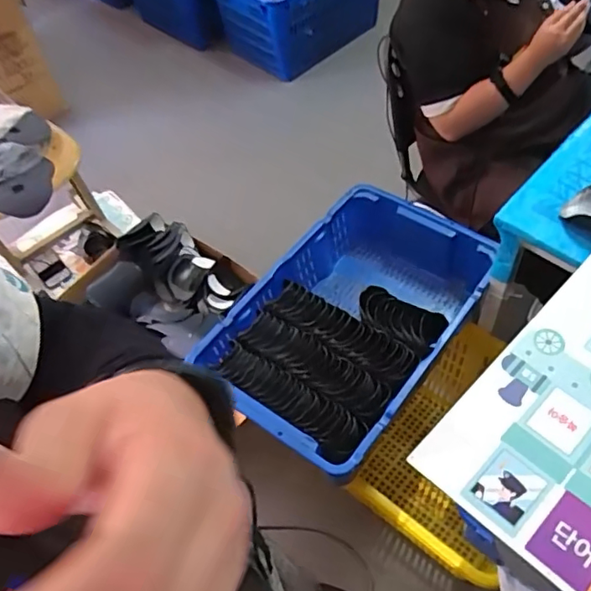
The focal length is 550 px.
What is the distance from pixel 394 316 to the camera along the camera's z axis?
47.59 inches

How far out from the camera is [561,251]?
97.9 centimetres

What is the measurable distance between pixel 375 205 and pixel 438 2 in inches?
17.46

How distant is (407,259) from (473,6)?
556 millimetres

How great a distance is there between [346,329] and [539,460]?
642 mm

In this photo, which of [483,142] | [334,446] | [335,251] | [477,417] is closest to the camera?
[477,417]

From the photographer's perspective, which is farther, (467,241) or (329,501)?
(329,501)

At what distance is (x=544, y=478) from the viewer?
0.588 metres

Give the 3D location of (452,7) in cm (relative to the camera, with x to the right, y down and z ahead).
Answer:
(33.9, -60.5, 122.9)

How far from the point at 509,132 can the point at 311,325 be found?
665mm

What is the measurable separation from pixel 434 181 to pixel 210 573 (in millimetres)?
1417

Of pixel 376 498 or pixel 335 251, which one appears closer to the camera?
pixel 376 498

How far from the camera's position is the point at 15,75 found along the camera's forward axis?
2.439 metres

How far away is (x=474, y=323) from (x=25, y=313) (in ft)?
3.693

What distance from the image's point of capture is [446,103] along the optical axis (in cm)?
128.2

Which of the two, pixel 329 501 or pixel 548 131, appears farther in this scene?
pixel 329 501

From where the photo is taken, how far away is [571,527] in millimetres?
553

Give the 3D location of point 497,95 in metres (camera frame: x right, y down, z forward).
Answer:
(0.450, -0.437, 1.244)

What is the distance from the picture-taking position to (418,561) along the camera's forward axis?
135.7 cm

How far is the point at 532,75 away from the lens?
1174 mm

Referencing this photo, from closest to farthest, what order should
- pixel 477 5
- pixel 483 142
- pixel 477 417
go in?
pixel 477 417 < pixel 477 5 < pixel 483 142

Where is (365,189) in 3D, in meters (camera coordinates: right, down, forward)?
(0.179, -0.255, 1.395)

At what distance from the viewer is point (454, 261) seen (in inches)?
52.57
